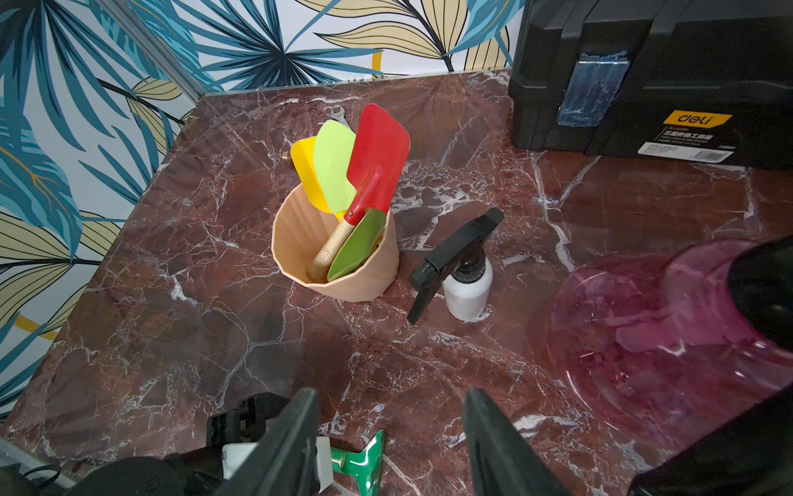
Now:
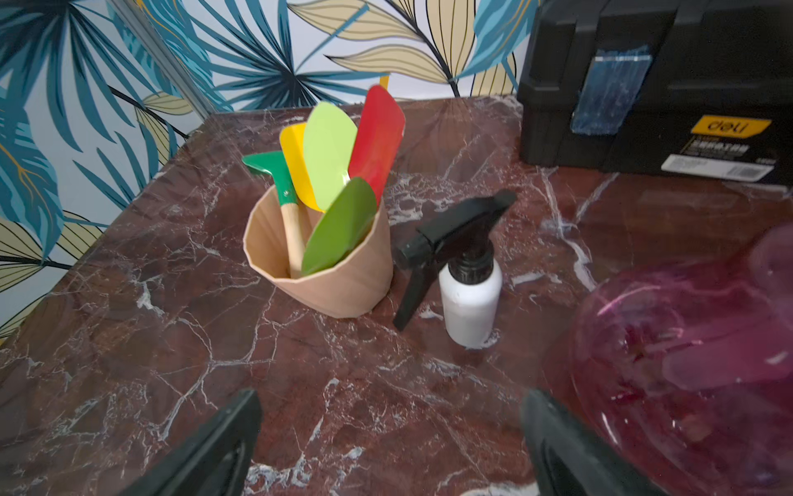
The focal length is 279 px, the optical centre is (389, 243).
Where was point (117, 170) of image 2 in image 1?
[121, 165]
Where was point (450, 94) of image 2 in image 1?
[444, 70]
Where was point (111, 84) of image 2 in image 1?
[99, 77]
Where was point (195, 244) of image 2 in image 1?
[213, 238]
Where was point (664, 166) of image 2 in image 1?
[640, 151]
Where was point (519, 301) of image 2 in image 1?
[508, 280]
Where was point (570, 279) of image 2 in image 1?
[552, 259]
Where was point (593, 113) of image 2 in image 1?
[577, 109]
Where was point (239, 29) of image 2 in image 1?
[223, 8]
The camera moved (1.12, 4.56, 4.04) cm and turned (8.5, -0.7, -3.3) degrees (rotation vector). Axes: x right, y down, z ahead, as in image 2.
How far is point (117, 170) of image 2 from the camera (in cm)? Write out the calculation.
In image 1: (121, 165)
Lens distortion: small
Corrected for the turn = (121, 165) rotated by (-8.5, 0.7, 3.3) degrees = (140, 194)
Shift in y = 194 - 170 = 24 px
Pixels from centre = 194 - 243 = -49 px
Depth = (focal length * move down - pixels from centre * move ahead) / shift = (279 * 4.56 - (-49) * 4.04) / 24 = (1272.24 - (-197.96)) / 24 = 1470.2 / 24 = 61.3 cm
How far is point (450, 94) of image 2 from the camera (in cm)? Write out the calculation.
In image 1: (444, 70)
Lens distortion: small, but non-square pixels can throw off triangulation
Estimated depth ~ 55.6 cm
